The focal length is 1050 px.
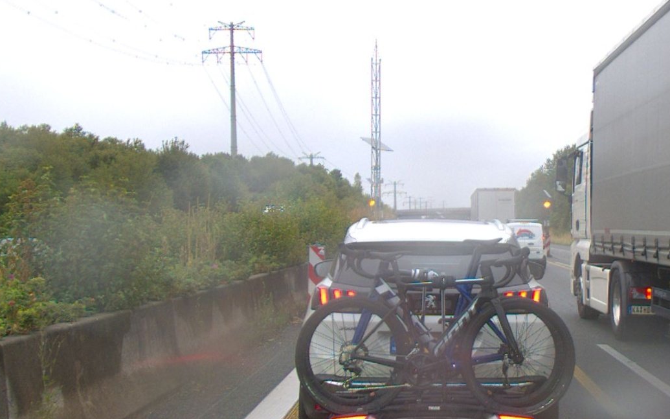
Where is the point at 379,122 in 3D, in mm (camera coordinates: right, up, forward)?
(2757, 5209, 65526)

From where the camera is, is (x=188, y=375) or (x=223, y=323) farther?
(x=223, y=323)

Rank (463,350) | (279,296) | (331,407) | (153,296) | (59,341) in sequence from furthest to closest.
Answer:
(279,296), (153,296), (59,341), (463,350), (331,407)

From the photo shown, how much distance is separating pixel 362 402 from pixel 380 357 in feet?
1.73

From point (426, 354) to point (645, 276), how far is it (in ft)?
26.6

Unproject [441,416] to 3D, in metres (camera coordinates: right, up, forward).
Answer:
(0.61, -1.12, 5.93)

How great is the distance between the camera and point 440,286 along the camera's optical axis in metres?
6.10

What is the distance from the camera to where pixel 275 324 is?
14772 mm

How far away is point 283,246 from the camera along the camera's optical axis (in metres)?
18.0

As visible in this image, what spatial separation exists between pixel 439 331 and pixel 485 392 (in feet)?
2.36

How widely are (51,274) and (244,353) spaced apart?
4.21m

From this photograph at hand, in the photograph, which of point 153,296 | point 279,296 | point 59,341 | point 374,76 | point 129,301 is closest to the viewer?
point 59,341

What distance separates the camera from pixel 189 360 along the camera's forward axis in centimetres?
1048

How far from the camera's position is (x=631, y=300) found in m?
13.7

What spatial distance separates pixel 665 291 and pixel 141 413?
7758 mm

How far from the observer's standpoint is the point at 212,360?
1044 cm

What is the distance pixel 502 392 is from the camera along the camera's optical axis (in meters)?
6.40

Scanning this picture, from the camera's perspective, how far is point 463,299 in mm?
6337

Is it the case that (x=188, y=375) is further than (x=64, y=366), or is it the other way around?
(x=188, y=375)

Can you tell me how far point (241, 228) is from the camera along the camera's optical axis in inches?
710

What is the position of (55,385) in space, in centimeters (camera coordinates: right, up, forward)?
(-173, -105, 677)

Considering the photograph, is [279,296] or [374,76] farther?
[374,76]

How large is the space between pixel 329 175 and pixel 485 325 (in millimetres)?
11970
